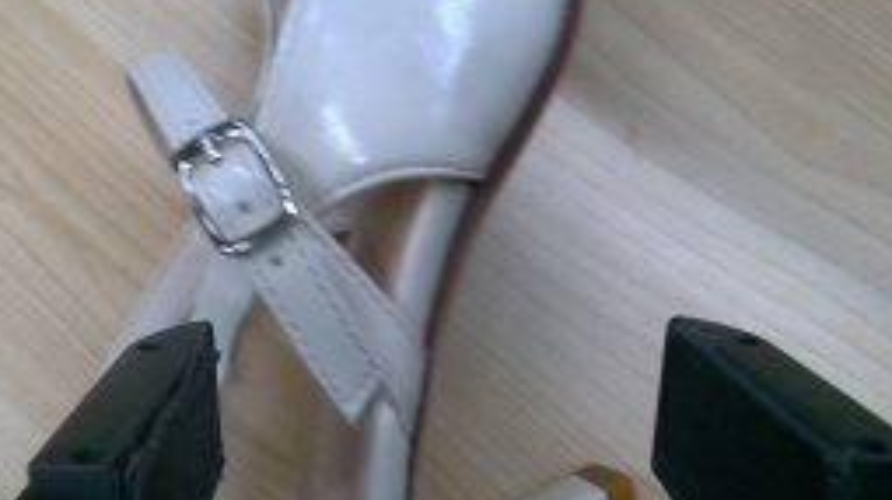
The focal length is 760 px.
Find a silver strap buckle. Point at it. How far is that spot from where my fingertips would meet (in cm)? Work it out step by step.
Where the fingertips would meet: pixel (436, 362), depth ~ 11.2 cm
Silver strap buckle: pixel (204, 152), depth ~ 10.0 cm
Forward = object depth - fingertip depth = 10.0 - 11.2 = -1.2 cm
Right of the fingertips ~ -3.1 cm
Down from the fingertips ~ -2.8 cm
Total distance = sqrt(forward**2 + right**2 + down**2) = sqrt((-1.2)**2 + (-3.1)**2 + (-2.8)**2) = 4.3 cm
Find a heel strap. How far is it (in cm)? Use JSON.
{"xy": [271, 256], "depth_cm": 10.1}
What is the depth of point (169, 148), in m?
0.10
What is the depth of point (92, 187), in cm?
17.9
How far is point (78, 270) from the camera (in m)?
0.17
